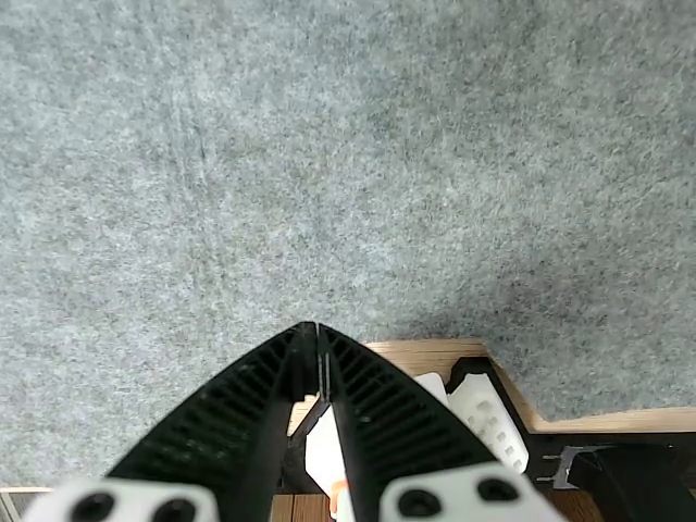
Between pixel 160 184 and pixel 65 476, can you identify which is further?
pixel 65 476

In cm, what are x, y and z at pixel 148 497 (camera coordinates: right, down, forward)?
(-2.7, 3.4, 7.0)

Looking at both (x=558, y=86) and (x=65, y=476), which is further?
(x=65, y=476)

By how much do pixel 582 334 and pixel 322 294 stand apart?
0.386ft

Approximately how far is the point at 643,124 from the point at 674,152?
18 mm

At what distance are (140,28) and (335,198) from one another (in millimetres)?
90

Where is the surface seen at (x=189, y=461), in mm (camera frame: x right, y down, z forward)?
(-24, 34, 81)

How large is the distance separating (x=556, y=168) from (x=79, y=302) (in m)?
0.206

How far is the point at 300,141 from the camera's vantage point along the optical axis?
185 mm

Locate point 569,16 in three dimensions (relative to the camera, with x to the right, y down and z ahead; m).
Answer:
(0.078, -0.080, 0.166)

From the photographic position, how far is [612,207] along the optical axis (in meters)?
0.195

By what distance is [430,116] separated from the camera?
0.181 metres

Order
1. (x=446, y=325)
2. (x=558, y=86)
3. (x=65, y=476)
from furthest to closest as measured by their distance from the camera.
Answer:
1. (x=65, y=476)
2. (x=446, y=325)
3. (x=558, y=86)

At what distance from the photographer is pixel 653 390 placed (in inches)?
9.27

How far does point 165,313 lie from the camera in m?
0.220

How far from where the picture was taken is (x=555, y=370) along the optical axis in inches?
9.08

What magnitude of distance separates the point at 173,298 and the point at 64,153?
7.1cm

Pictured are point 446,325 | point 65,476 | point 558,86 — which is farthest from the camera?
point 65,476

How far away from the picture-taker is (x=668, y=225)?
198 millimetres

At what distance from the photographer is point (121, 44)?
171 mm

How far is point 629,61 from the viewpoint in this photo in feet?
0.563

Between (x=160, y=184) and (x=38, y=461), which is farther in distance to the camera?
(x=38, y=461)

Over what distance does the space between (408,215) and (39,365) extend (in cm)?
18.6
